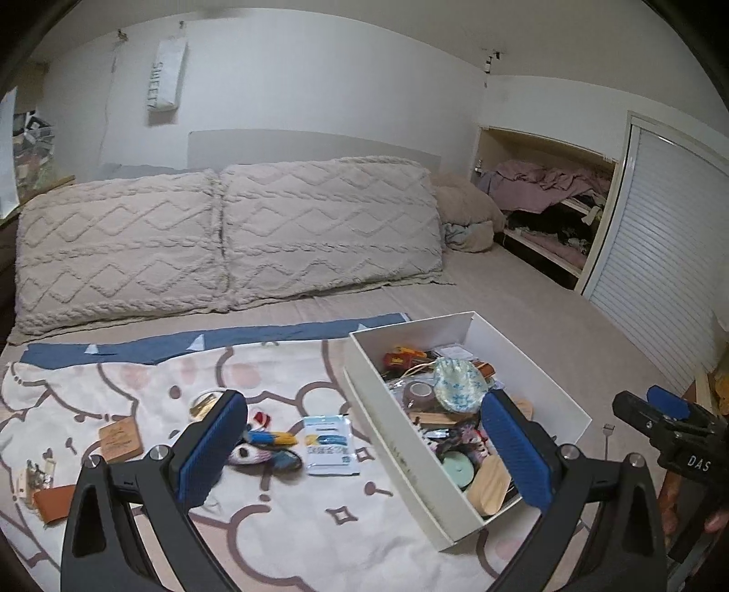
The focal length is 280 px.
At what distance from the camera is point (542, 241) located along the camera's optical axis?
3.601ft

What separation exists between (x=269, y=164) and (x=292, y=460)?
725 millimetres

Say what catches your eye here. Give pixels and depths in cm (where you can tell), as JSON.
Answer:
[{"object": "white sachet", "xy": [328, 439], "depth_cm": 35.5}, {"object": "striped toy", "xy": [265, 456], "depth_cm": 28.4}, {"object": "wooden tag", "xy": [119, 439]}, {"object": "white box", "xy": [541, 373], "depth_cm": 37.5}, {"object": "patterned cloth", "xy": [136, 387], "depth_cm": 35.0}, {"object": "slatted door", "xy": [660, 254]}]

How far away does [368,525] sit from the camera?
0.261 meters

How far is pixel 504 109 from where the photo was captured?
3.293 feet

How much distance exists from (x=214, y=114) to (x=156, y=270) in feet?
2.295

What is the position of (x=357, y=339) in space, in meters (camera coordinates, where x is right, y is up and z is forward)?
(-0.006, -0.039, 0.413)

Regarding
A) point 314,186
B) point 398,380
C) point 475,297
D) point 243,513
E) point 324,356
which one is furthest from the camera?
point 475,297

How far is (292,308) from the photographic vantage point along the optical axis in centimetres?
64.6

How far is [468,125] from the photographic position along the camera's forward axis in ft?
3.833

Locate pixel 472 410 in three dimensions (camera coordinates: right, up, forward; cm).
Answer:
(14.4, -12.8, 33.1)

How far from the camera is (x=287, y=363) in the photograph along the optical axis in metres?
0.448

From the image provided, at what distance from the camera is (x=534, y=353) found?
606 mm

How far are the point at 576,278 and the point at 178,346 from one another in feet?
4.497

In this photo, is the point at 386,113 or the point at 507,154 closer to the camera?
the point at 386,113

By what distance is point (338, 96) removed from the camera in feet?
2.941

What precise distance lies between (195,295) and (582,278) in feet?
4.352

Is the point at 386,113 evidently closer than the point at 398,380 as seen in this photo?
No
